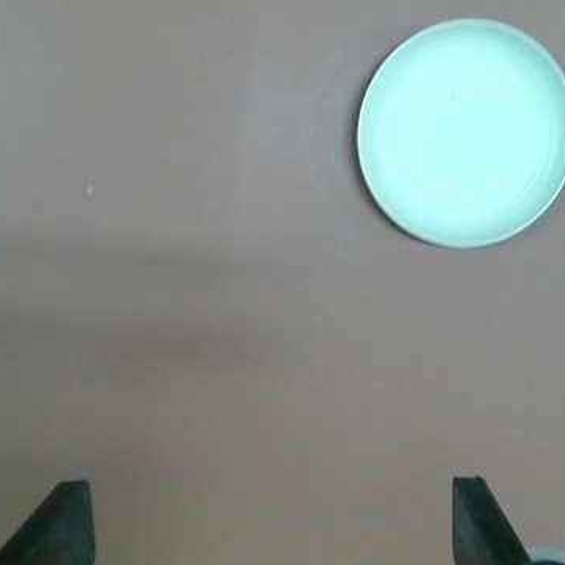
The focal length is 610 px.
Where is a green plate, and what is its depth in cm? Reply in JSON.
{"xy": [469, 108], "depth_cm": 63.1}
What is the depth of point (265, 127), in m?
0.63
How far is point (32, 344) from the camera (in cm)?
65.4
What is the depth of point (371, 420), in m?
0.67
